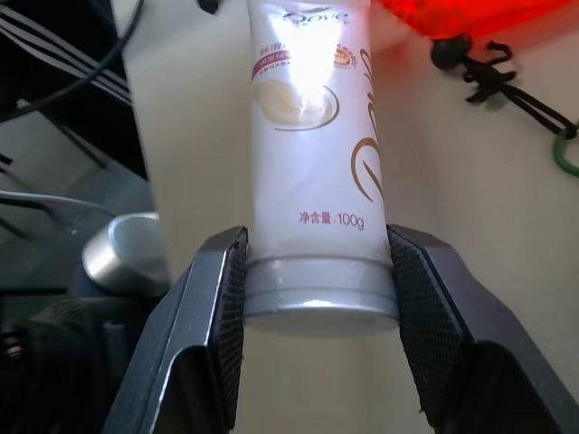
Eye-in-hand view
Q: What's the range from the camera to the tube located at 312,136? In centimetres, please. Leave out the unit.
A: 9.8
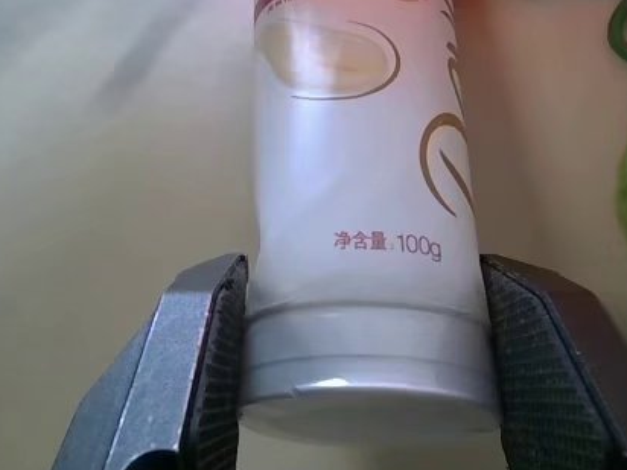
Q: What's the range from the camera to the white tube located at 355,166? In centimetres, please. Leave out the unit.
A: 10.0
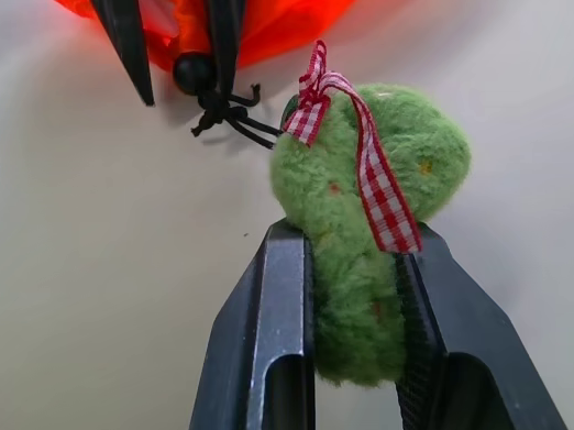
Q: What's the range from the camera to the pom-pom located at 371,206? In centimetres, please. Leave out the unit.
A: 7.9
